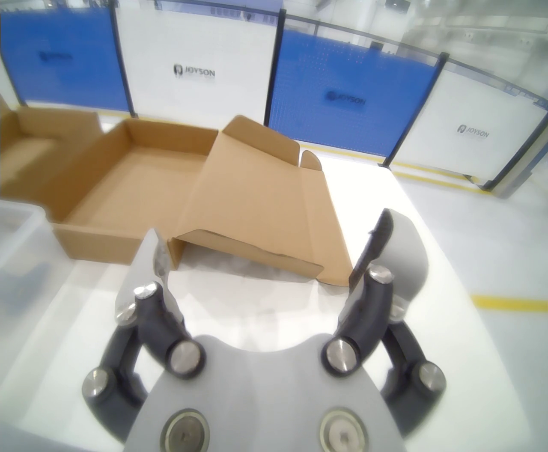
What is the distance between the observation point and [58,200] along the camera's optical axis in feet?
1.00

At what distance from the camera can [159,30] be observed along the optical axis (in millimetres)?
1724

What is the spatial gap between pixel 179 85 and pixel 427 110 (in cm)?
259.9

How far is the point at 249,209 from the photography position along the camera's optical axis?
0.33 meters

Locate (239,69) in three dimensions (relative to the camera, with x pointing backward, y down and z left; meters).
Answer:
(-1.913, -1.431, 0.265)

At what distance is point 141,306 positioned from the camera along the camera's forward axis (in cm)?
7.4

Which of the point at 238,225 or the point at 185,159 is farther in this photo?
the point at 185,159

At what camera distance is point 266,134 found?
46.8 cm

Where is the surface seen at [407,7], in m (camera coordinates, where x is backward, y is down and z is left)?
(-1.505, -1.769, -1.172)

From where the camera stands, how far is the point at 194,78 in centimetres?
198.6

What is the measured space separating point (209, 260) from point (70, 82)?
10.188 ft

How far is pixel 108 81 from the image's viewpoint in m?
2.04

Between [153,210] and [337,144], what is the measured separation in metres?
2.42

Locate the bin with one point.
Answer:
[19, 245]

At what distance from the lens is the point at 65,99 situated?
7.141ft

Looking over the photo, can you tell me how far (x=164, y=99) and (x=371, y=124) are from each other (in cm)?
224.5

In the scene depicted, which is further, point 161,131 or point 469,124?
point 469,124

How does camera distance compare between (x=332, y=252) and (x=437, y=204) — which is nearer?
(x=332, y=252)
